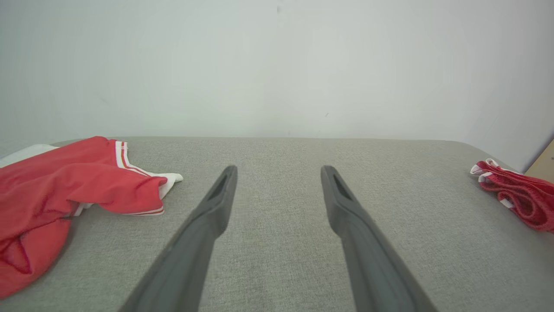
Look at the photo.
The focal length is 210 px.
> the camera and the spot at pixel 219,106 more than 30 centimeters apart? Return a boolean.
true
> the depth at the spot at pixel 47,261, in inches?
About 6.5 inches from the camera.
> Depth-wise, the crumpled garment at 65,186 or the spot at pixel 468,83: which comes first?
Looks like the crumpled garment at 65,186.
